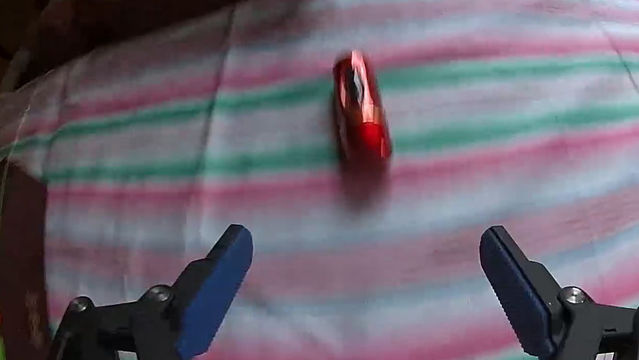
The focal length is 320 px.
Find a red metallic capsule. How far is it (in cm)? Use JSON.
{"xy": [360, 109], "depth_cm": 16.9}
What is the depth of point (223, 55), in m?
0.225
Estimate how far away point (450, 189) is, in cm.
16.4
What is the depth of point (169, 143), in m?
0.190
